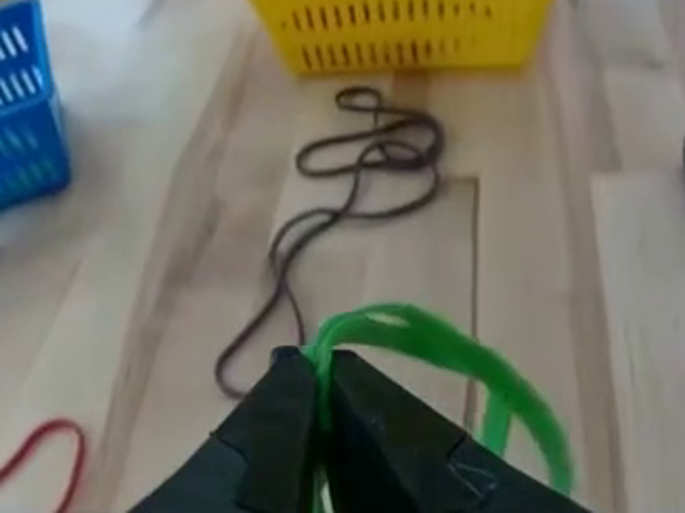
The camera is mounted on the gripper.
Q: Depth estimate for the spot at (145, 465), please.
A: 23.2 centimeters
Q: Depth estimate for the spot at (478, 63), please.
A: 34.8 centimeters
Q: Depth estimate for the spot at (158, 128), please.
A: 35.8 centimeters
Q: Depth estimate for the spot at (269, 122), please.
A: 34.9 centimeters
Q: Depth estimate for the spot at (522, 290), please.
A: 26.2 centimeters
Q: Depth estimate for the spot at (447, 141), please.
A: 32.1 centimeters
